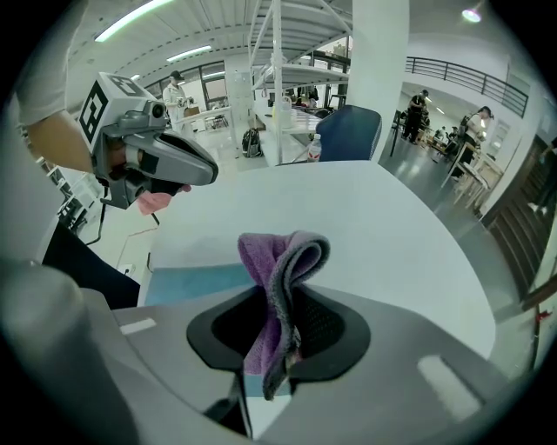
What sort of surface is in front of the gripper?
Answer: It is a smooth white tabletop.
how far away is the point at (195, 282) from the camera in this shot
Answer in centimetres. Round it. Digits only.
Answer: 14
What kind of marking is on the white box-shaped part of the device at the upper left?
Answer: A black and white square marker
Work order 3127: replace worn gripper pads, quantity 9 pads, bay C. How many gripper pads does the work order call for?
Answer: The work order calls for 9 pads.
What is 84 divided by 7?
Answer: 12
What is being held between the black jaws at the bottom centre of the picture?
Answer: It is a folded purple and grey cloth.
